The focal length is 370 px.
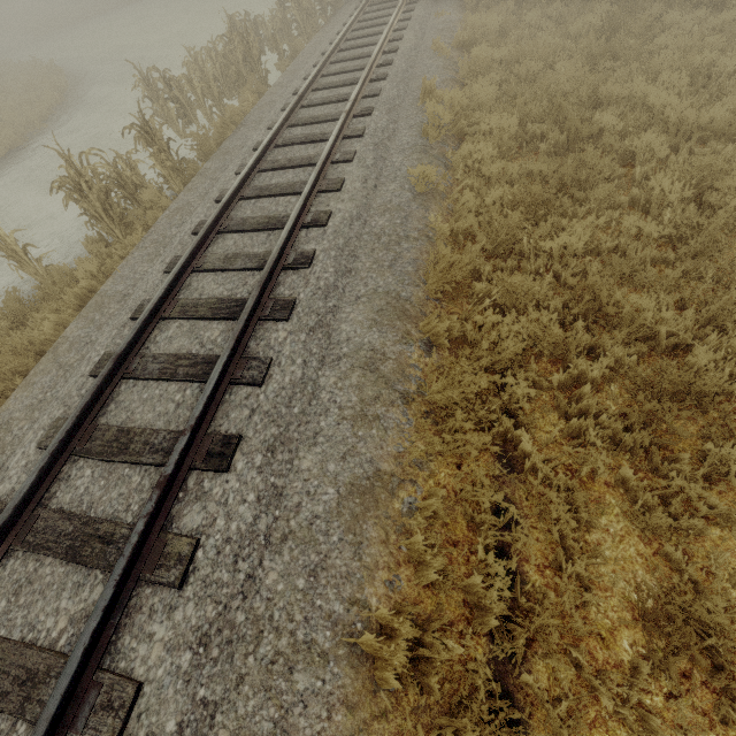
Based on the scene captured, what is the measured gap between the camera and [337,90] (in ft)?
30.4

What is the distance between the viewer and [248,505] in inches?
134

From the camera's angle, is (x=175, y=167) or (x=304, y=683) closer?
(x=304, y=683)

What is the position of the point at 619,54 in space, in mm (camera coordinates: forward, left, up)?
(8023, -5479, 6832)

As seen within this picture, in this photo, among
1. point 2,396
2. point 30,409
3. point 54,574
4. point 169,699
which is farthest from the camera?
point 2,396

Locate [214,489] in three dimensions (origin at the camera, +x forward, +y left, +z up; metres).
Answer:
(3.52, 1.47, -1.16)

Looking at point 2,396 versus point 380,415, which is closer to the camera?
point 380,415

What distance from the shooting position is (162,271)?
5926mm

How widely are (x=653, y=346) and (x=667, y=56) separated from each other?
285 inches

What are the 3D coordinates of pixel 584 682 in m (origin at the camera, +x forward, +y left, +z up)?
(2.78, -1.64, -2.38)

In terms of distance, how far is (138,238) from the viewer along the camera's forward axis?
7082 mm

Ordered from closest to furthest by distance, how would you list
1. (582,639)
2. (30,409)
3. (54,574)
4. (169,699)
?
(169,699) < (582,639) < (54,574) < (30,409)

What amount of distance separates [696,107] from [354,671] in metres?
9.41

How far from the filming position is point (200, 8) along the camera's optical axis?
94.7 feet

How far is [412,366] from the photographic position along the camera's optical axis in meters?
4.26

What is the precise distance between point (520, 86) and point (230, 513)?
969cm

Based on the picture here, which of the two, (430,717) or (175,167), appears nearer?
(430,717)

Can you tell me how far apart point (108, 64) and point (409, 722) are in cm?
3147

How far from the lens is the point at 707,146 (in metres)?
5.86

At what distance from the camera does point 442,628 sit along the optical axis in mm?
3047

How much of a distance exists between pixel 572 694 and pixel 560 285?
174 inches

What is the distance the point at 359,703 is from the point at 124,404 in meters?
3.88

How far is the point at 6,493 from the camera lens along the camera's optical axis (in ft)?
13.0
